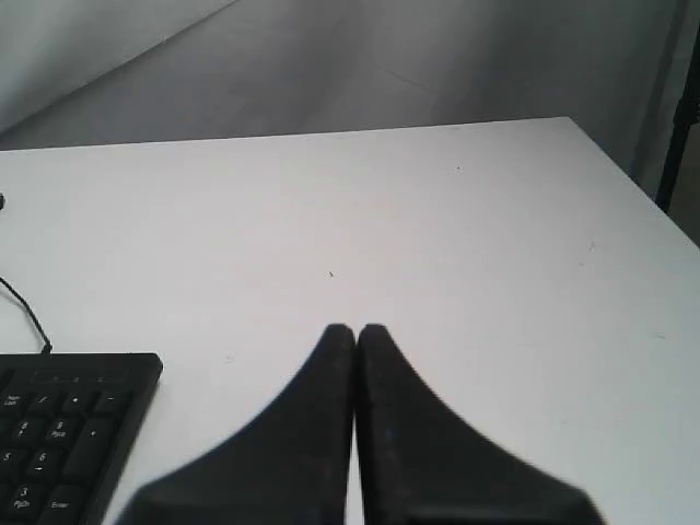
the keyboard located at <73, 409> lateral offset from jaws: left by 6.1 inches
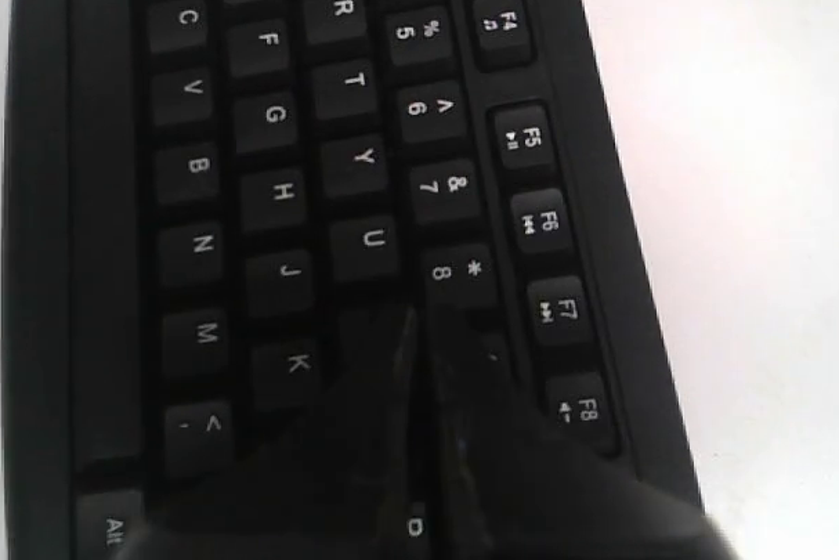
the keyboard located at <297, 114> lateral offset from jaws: left by 1.1 inches
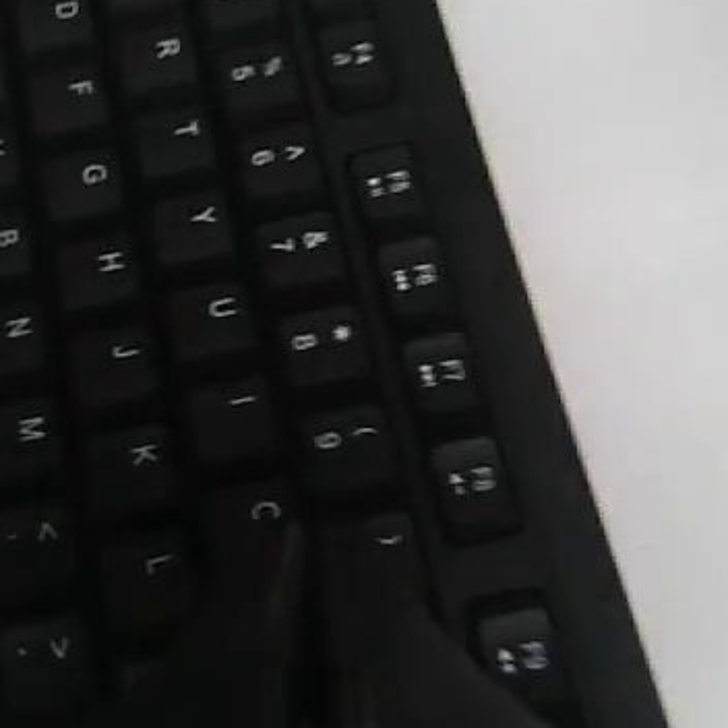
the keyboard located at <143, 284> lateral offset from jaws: left by 1.1 inches
